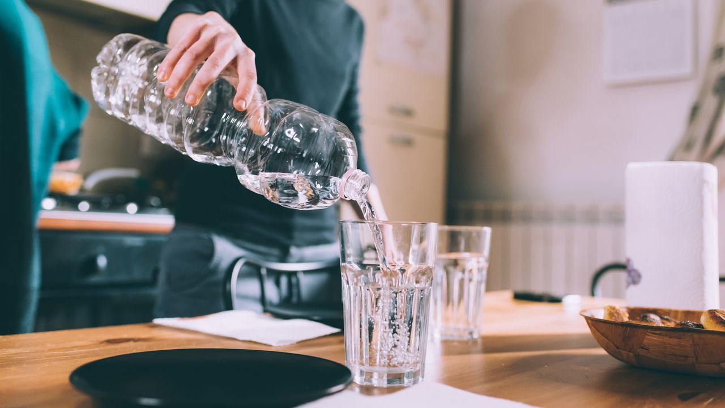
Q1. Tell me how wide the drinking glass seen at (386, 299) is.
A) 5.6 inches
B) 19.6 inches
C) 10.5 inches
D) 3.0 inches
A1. D

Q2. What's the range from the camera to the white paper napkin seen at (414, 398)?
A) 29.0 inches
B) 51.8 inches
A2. A

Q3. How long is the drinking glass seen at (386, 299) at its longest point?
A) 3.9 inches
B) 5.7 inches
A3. B

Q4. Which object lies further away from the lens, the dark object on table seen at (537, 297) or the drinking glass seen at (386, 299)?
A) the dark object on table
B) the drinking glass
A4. A

